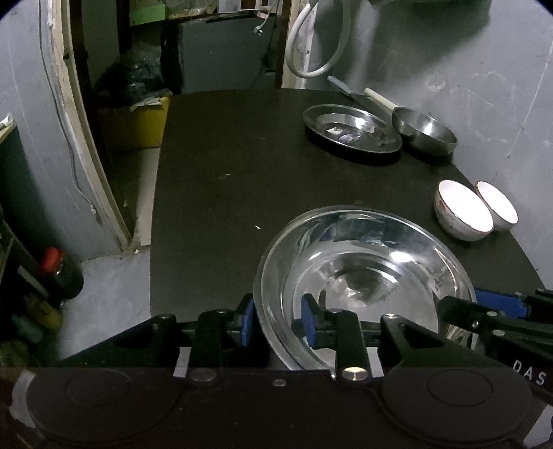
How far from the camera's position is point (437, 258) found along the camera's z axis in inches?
7.21

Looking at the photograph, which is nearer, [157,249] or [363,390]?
[363,390]

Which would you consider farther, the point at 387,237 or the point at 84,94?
the point at 84,94

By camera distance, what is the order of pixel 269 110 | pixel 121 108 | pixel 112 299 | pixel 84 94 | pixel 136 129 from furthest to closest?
pixel 136 129, pixel 121 108, pixel 112 299, pixel 84 94, pixel 269 110

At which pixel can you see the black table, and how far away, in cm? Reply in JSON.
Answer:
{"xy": [225, 193], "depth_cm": 26.6}

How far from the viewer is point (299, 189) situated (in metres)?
0.28

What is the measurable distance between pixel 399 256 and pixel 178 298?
18.3cm

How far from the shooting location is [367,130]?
1.312 ft

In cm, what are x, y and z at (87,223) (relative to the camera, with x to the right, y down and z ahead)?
(-78.8, -5.2, 84.8)

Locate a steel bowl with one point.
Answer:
[423, 133]

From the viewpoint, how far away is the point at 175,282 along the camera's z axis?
0.637 feet

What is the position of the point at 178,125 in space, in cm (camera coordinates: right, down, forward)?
(-15.9, -17.5, 36.0)

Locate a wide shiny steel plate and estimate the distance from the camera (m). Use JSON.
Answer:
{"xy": [363, 262], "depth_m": 0.203}

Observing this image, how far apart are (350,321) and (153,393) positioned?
72 mm

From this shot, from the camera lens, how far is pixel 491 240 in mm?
270

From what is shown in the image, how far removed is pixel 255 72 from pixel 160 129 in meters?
0.82

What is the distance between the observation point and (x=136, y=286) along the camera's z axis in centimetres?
95.2

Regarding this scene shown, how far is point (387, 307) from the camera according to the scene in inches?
7.35

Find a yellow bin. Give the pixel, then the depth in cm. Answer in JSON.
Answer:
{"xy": [145, 121], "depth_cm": 134.7}

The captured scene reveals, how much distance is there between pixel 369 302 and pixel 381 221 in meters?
0.07

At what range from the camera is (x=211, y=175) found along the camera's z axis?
0.931 feet

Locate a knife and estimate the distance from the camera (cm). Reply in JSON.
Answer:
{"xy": [345, 88], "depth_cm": 52.6}
